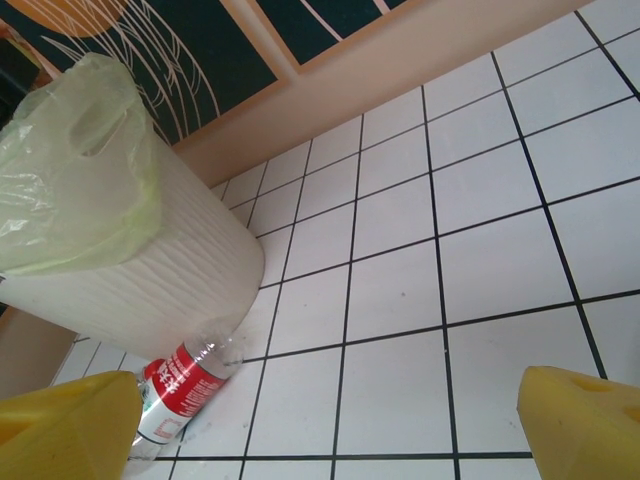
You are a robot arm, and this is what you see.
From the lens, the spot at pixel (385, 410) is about 319 millimeters away.
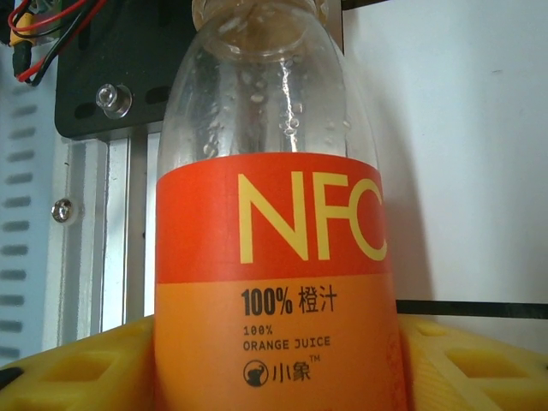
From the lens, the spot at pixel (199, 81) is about 81 millimeters away.
